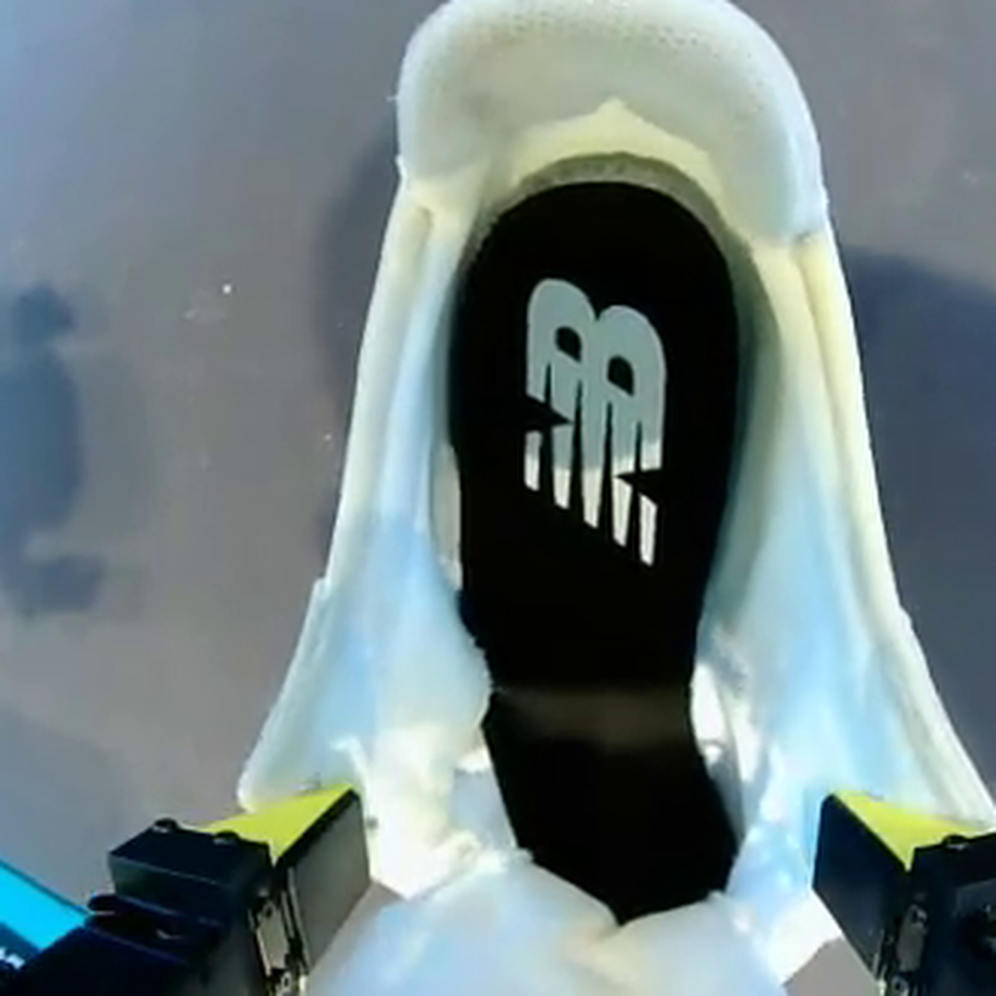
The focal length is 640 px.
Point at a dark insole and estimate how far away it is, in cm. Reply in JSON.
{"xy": [594, 328], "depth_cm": 12.2}
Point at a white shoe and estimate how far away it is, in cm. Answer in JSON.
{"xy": [610, 513], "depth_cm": 13.7}
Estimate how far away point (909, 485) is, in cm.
17.2
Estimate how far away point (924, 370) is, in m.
0.163
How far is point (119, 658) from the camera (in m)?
0.199
